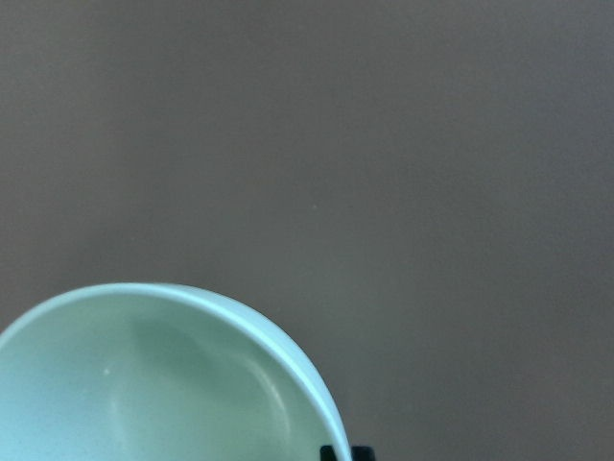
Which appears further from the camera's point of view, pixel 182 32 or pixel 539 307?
pixel 182 32

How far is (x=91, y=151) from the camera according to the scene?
7.91 inches

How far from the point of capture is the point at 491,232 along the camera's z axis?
0.154 meters

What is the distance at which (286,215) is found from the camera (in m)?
0.176

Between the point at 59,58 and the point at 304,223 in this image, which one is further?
the point at 59,58

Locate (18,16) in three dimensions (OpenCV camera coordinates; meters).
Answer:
(-0.137, -0.100, 0.208)

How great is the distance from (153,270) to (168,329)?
32 mm

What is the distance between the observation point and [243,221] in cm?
18.2

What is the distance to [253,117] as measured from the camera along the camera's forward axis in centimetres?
17.7

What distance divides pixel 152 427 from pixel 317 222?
109 millimetres

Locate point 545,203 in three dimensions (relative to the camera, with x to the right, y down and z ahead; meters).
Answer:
(0.080, -0.009, 0.149)

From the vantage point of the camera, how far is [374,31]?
16.1 cm

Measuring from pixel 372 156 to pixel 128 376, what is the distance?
0.432ft

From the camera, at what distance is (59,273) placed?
212 mm

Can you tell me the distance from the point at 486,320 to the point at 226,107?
128mm

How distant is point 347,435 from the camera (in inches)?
6.98

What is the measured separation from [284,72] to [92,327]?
0.124 meters

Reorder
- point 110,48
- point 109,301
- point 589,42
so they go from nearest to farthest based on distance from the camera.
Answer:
point 589,42, point 109,301, point 110,48

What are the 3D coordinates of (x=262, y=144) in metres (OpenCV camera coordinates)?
(-0.018, -0.034, 0.177)

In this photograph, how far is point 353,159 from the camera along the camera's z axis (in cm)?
16.7

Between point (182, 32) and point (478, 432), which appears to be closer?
point (478, 432)

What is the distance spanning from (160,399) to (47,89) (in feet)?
0.491

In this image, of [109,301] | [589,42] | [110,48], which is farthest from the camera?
[110,48]
